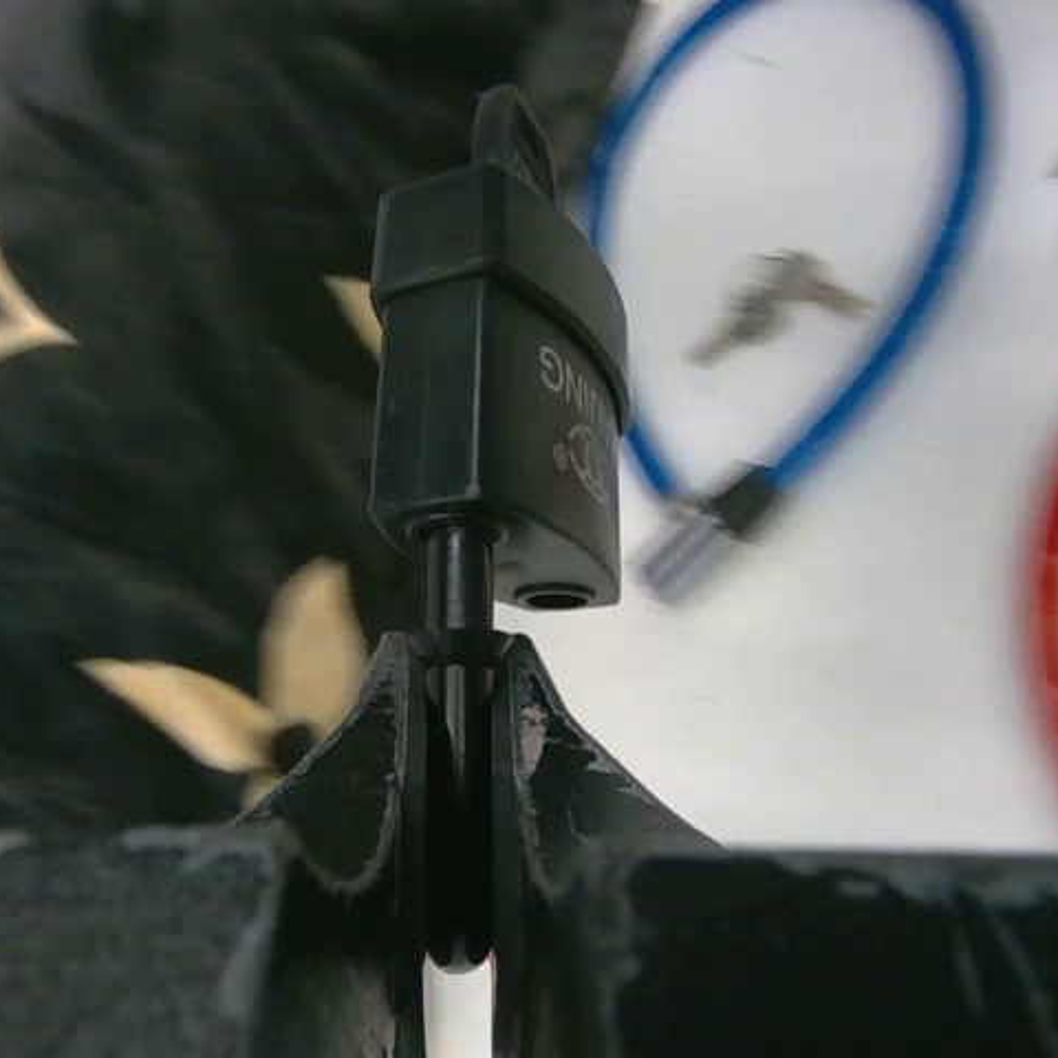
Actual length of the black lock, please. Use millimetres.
77
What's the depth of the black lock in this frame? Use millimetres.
117
